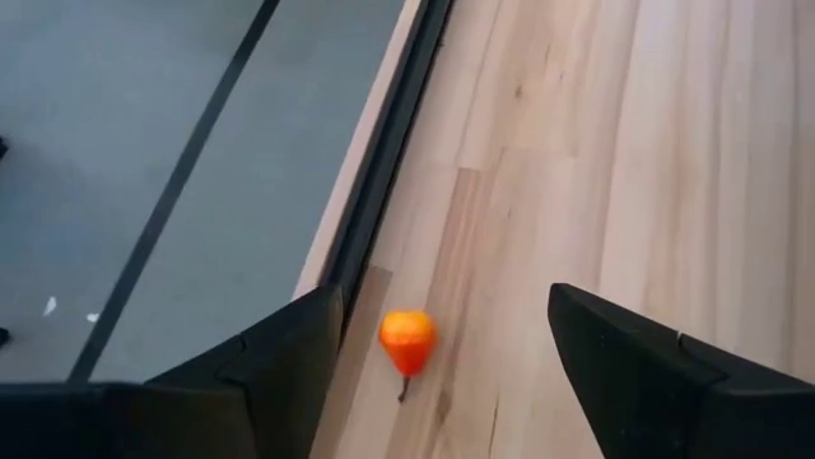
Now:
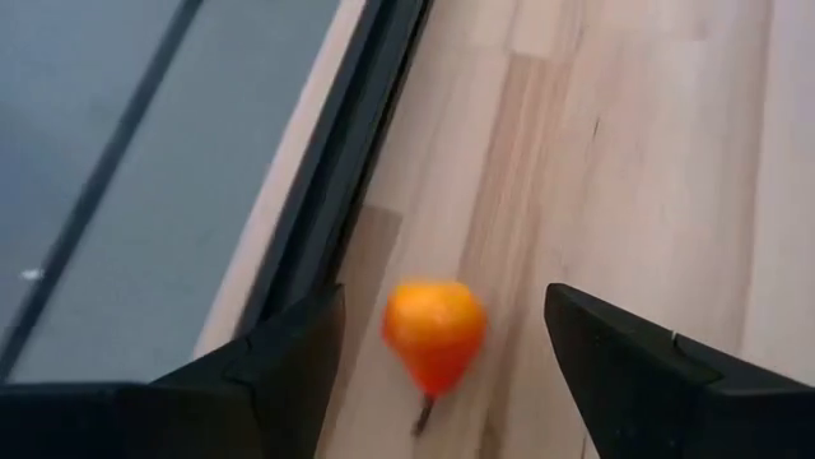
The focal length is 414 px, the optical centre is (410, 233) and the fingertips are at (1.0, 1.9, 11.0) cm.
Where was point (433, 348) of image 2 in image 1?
[409, 349]
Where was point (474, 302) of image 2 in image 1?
[431, 323]
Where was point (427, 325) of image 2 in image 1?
[405, 335]
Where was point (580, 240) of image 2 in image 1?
[497, 287]
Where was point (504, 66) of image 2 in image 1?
[455, 176]
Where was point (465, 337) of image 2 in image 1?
[427, 343]
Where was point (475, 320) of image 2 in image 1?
[433, 334]
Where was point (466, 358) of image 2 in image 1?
[427, 356]
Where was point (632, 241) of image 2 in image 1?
[528, 287]
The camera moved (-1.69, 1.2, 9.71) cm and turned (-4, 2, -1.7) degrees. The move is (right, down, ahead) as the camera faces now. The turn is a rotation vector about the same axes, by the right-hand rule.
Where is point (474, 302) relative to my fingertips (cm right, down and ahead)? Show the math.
Match in image 1: (431, 323)
Lens distortion: small
Corrected for the turn = (431, 323) rotated by (4, -2, 1.7) degrees = (414, 293)
Shift in x = 414 - 474 = -60 px
Pixels from centre = 414 - 410 = 4 px
Depth = (focal length * move right - pixels from centre * move ahead) / shift = (414 * (-1.69) - 4 * 9.71) / (-60) = (-699.66 - 38.84) / (-60) = -738.5 / (-60) = 12.3 cm
Right of the camera = (x - centre x) * depth / focal length = (474 - 410) * 12.3 / 414 = 1.9 cm
Down from the camera = (y - centre y) * depth / focal length = (302 - 233) * 12.3 / 414 = 2.1 cm
From the fingertips = (right, down, depth) - fingertips = (1.9, 2.1, 12.3) - (1.0, 1.9, 11.0) = (0.9, 0.2, 1.3) cm
Between the fingers? maybe
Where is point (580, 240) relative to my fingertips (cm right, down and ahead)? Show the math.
Match in image 1: (497, 287)
Lens distortion: small
Corrected for the turn = (497, 287) rotated by (4, -2, 1.7) degrees = (480, 260)
Shift in x = 480 - 580 = -100 px
Pixels from centre = 480 - 410 = 70 px
Depth = (focal length * move right - pixels from centre * move ahead) / shift = (414 * (-1.69) - 70 * 9.71) / (-100) = (-699.66 - 679.7) / (-100) = -1379.36 / (-100) = 13.8 cm
Right of the camera = (x - centre x) * depth / focal length = (580 - 410) * 13.8 / 414 = 5.7 cm
Down from the camera = (y - centre y) * depth / focal length = (240 - 233) * 13.8 / 414 = 0.2 cm
From the fingertips = (right, down, depth) - fingertips = (5.7, 0.2, 13.8) - (1.0, 1.9, 11.0) = (4.7, -1.7, 2.8) cm
Between the fingers? no
